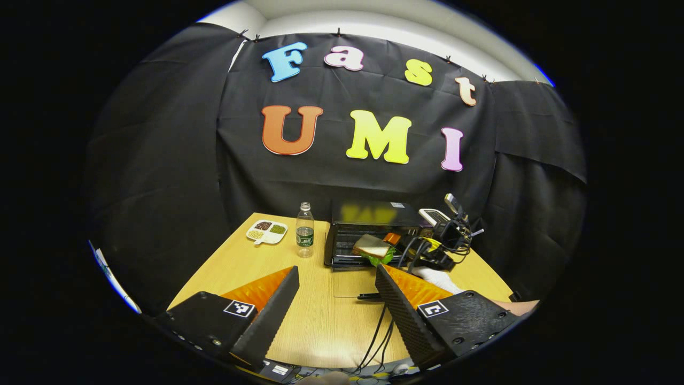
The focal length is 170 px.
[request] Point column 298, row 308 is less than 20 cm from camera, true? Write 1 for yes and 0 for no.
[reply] 0
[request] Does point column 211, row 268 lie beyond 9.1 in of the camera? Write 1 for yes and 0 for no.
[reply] 1
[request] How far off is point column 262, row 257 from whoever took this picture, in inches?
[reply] 19.3
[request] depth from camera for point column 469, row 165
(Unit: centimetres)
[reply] 81.3
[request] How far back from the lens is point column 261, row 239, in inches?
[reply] 22.1
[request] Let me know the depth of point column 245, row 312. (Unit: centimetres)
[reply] 5.8
